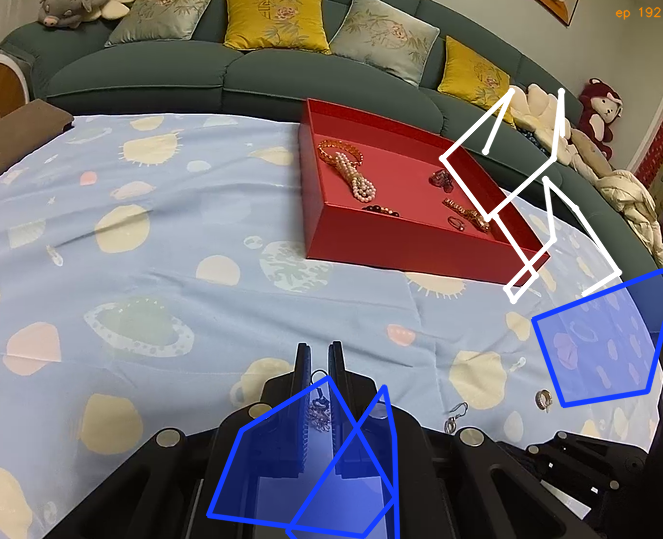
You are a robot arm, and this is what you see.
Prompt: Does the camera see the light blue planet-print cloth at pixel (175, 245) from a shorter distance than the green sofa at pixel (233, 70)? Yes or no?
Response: yes

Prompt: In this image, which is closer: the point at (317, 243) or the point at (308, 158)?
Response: the point at (317, 243)

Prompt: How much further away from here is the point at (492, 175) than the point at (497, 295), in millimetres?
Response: 722 mm

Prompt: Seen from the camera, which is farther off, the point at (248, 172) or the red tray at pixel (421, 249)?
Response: the point at (248, 172)

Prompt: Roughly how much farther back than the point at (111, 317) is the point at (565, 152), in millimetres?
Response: 1054 mm

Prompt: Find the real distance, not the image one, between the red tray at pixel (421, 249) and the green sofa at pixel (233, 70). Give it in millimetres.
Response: 827 mm

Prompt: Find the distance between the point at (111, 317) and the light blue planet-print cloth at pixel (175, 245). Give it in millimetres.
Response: 71 mm

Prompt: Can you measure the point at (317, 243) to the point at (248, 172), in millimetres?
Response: 118 mm

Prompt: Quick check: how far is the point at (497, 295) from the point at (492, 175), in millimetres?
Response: 932 mm

